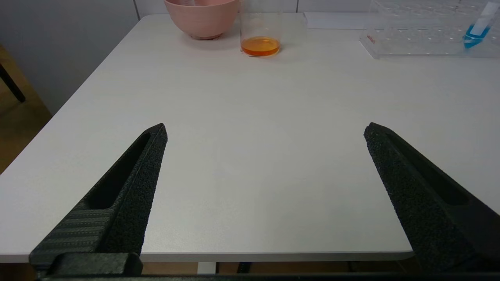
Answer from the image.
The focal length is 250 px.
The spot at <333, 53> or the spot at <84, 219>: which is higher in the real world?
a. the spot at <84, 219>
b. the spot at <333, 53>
a
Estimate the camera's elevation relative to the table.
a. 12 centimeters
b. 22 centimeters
b
